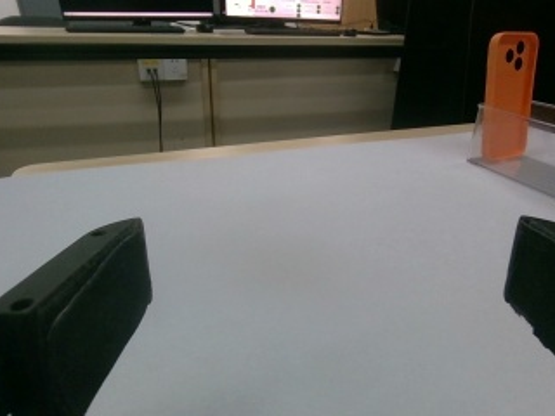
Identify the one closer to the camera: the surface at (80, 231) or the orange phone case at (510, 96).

The surface at (80, 231).

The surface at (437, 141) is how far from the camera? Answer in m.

Approx. 0.557 m.

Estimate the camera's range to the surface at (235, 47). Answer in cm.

Approx. 144.3 cm.

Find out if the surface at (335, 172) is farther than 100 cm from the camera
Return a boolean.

False

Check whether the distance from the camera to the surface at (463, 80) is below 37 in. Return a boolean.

False

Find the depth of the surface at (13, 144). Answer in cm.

Approx. 131.7 cm.

